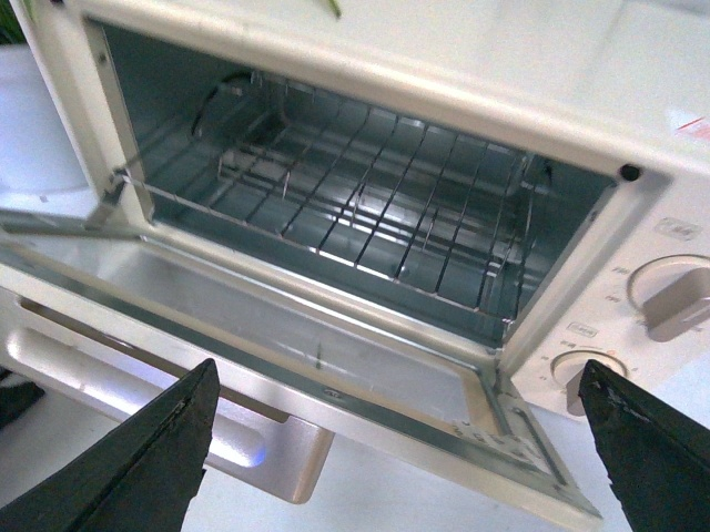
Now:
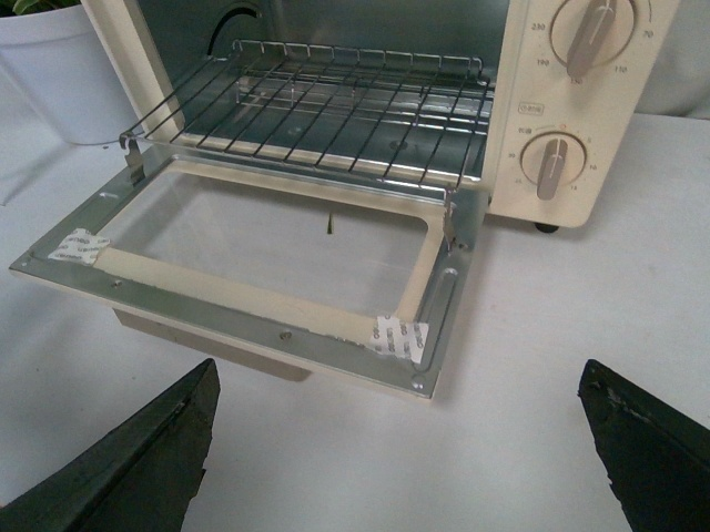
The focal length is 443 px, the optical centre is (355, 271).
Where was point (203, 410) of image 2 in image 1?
on the gripper
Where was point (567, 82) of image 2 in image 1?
[631, 321]
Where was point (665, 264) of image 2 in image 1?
hidden
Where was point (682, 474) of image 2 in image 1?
on the gripper
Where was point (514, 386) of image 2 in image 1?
out of view
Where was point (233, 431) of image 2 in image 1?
out of view
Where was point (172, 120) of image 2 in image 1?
[141, 211]
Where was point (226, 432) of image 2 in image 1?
out of view
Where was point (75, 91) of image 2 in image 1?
[15, 137]
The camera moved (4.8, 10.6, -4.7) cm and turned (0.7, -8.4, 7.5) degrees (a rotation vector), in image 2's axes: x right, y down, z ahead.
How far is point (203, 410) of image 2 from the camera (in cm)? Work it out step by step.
Same point in image 1: it moves with the camera, so can't triangulate
Depth by eye ≈ 8.9 cm
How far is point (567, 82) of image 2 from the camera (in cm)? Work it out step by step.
Same point in image 1: (631, 321)
Lens distortion: small
Corrected for the turn = (631, 321) rotated by (-0.7, 8.4, -7.5) degrees = (737, 287)
Disparity in y = 287 - 82 = 205 px
Pixels from centre = 287 - 271 = 16 px
Depth = (focal length · move down - pixels from centre · move ahead) / disparity = (443 · 10.6 - 16 · (-4.7)) / 205 = (4695.8 - (-75.2)) / 205 = 4771 / 205 = 23.3 cm
